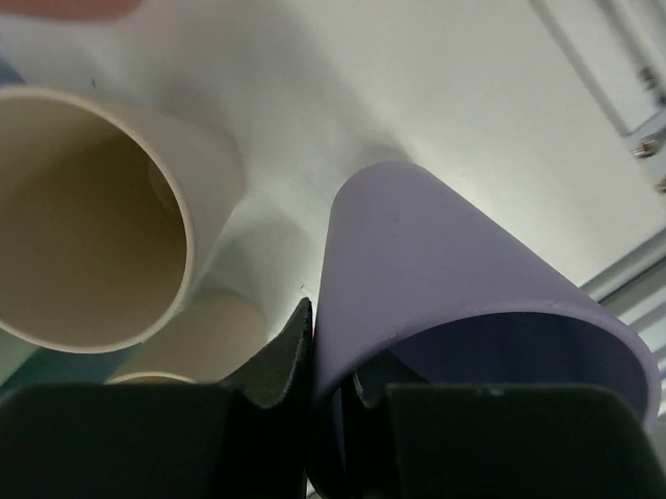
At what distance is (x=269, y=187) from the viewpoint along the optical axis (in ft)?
0.814

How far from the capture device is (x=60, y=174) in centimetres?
17.6

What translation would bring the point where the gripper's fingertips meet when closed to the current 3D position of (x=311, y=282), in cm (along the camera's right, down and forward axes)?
(-1.1, 0.0, 11.9)

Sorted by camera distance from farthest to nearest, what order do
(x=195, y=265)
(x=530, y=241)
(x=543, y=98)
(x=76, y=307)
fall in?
(x=530, y=241) > (x=543, y=98) > (x=76, y=307) > (x=195, y=265)

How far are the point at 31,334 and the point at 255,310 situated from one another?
144 mm

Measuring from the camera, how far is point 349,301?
0.102 m

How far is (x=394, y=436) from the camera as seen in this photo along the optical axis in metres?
0.032

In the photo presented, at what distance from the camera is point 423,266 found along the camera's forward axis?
9.9cm

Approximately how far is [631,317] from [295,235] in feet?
0.755

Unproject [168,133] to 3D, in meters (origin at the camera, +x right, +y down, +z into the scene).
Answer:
(-0.055, -0.039, 0.136)

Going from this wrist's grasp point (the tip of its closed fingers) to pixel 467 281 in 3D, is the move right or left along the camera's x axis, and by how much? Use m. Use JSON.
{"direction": "right", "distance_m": 0.032}

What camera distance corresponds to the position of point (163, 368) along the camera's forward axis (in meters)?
0.171

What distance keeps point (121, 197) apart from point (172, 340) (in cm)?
8.5

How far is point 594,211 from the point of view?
24.9cm

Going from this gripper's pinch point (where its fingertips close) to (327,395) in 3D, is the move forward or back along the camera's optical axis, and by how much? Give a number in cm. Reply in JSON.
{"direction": "back", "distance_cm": 6.3}

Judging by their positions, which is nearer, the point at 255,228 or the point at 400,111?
the point at 400,111

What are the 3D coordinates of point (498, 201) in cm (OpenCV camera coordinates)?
(10.3, -3.0, 24.8)

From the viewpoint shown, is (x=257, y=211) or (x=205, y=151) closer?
(x=205, y=151)

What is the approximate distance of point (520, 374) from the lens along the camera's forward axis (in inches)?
5.16

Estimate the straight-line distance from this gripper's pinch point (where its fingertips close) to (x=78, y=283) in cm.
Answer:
10.5

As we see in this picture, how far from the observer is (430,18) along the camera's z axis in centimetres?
21.6

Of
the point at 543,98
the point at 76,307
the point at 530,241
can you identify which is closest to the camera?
the point at 76,307

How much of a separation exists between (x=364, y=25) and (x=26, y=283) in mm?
200

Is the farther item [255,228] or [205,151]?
[255,228]

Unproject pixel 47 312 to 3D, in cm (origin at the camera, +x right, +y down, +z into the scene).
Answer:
(-10.5, 2.3, 14.9)

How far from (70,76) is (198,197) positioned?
16.5 cm

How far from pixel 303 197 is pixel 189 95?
0.087 metres
